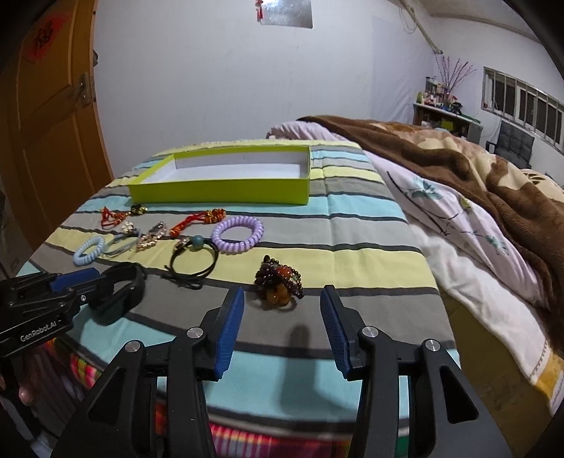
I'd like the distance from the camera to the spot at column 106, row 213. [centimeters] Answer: approx. 25.6 centimeters
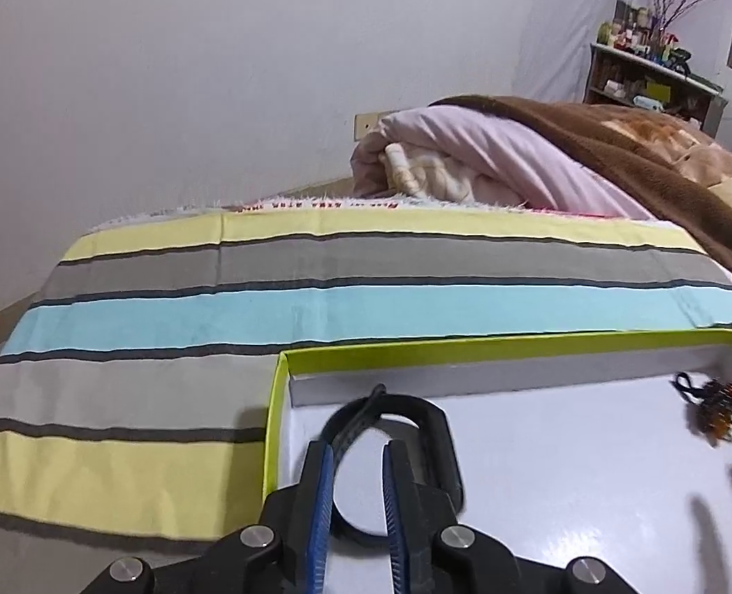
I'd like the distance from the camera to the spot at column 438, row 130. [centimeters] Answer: approx. 56.8 centimeters
